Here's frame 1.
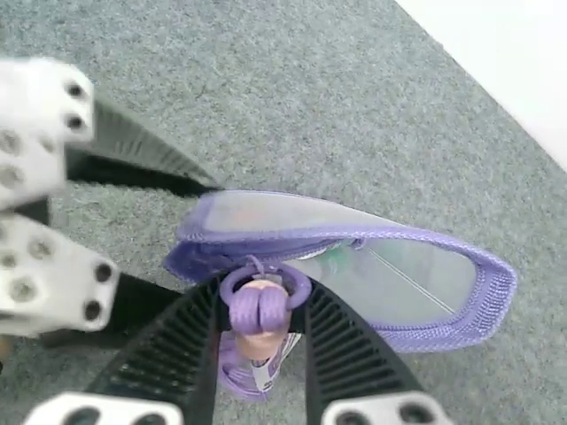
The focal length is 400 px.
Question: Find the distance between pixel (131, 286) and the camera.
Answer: 12.5 cm

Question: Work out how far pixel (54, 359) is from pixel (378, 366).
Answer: 25.7 cm

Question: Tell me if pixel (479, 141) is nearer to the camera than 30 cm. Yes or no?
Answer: no

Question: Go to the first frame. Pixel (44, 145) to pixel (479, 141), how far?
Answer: 41.0 cm

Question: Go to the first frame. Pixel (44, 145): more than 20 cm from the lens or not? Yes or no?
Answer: no

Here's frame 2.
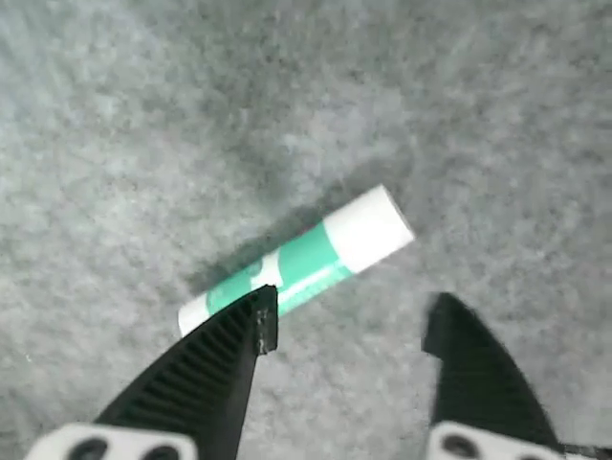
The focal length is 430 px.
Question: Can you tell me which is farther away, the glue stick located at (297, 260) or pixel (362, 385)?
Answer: pixel (362, 385)

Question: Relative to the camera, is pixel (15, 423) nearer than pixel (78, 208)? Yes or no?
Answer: no

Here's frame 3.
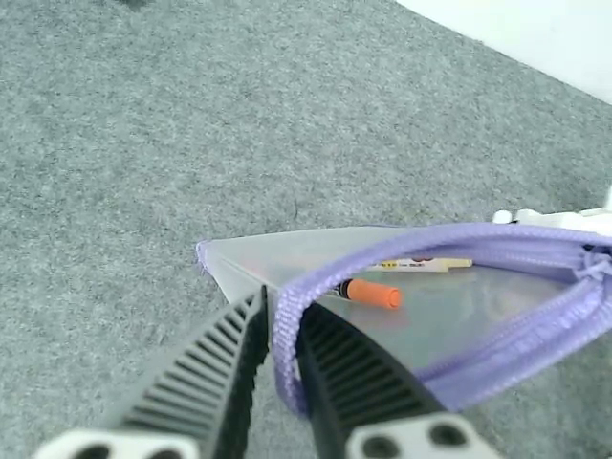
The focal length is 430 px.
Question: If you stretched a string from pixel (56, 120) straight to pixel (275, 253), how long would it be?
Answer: 19.2 cm

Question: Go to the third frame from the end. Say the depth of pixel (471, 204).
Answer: 38.6 cm

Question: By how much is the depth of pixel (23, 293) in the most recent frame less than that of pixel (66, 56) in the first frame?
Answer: 7.8 cm

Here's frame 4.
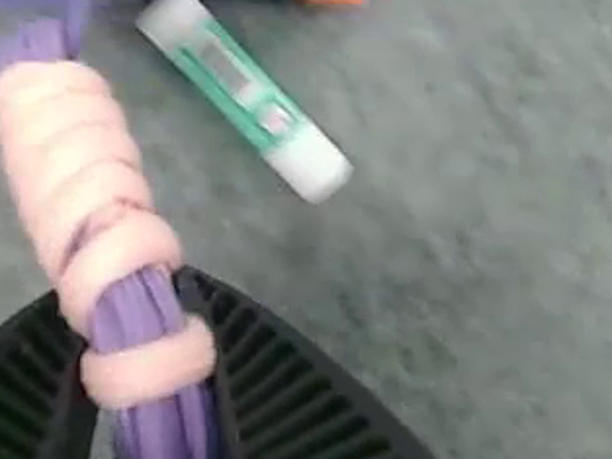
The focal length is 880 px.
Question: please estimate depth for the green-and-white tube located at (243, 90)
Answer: 27.4 cm

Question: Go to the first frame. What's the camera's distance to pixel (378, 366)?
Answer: 8.8 cm

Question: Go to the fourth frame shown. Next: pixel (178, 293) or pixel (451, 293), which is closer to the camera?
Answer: pixel (178, 293)

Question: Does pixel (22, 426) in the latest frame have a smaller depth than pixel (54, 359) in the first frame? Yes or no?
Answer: yes

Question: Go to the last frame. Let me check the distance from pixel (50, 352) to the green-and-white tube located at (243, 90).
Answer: 17.6 cm

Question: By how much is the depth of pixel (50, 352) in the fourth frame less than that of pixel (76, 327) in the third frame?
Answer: 15.7 cm

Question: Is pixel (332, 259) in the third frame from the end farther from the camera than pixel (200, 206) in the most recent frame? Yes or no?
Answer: no

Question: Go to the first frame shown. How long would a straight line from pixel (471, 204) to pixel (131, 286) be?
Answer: 34.4 cm

